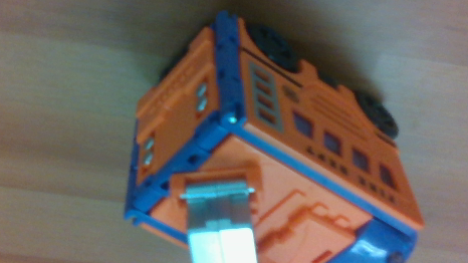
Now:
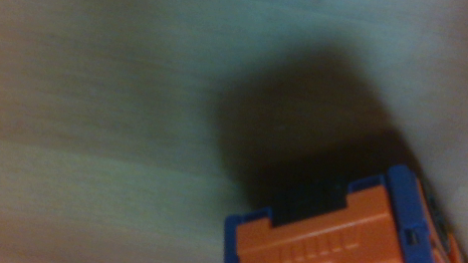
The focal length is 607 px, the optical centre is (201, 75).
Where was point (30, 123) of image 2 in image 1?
[40, 17]
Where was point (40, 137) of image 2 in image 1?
[48, 29]
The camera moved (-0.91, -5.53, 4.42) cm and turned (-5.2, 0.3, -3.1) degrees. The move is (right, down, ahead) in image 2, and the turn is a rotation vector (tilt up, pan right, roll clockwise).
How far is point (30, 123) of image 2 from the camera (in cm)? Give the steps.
In image 1: (40, 17)
Lens distortion: small
Corrected for the turn = (40, 17) rotated by (5.2, -0.3, 3.1) degrees = (39, -48)
Shift in y = -48 - 123 = -171 px
Pixels from centre = -48 - 75 = -123 px
Depth = (focal length · move down - pixels from centre · move ahead) / shift = (607 · (-5.53) - (-123) · 4.42) / (-171) = (-3356.71 - (-543.66)) / (-171) = -2813.05 / (-171) = 16.5 cm
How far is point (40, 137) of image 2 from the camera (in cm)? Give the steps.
In image 1: (48, 29)
Lens distortion: small
Corrected for the turn = (48, 29) rotated by (5.2, -0.3, 3.1) degrees = (47, -35)
Shift in y = -35 - 137 = -172 px
Pixels from centre = -35 - 75 = -110 px
Depth = (focal length · move down - pixels from centre · move ahead) / shift = (607 · (-5.53) - (-110) · 4.42) / (-172) = (-3356.71 - (-486.2)) / (-172) = -2870.51 / (-172) = 16.7 cm
